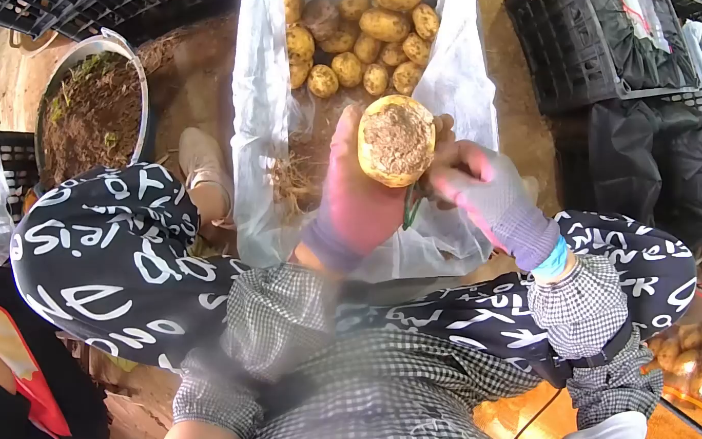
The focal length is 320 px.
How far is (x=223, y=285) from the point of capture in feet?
1.046

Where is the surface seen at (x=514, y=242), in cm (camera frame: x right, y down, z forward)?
(13.8, 2.1, 24.3)

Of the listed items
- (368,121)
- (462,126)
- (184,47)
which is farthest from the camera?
(184,47)

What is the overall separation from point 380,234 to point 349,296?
0.771 ft

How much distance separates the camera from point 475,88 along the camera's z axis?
0.378 meters

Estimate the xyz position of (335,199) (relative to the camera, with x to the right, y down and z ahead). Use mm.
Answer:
(-13, -16, 267)

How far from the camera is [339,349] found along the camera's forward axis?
343 millimetres

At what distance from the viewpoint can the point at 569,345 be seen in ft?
0.782

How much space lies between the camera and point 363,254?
0.292m

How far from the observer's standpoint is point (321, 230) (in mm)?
280

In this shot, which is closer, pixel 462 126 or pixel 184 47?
pixel 462 126

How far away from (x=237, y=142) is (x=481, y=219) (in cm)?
29.5

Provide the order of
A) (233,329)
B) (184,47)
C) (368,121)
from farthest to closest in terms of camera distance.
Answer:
(184,47)
(233,329)
(368,121)

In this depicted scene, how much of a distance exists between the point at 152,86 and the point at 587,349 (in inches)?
37.61

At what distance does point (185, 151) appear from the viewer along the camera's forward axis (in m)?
0.596

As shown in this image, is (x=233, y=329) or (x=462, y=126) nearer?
(x=233, y=329)

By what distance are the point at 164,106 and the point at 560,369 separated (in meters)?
0.902

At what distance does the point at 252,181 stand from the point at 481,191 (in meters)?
0.270

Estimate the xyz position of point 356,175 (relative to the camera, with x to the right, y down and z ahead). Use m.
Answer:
(0.005, -0.037, 0.268)

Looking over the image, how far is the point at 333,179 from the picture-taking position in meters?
0.265

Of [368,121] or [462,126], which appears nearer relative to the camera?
[368,121]

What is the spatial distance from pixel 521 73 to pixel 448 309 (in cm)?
61.9

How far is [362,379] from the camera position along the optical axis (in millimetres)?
299
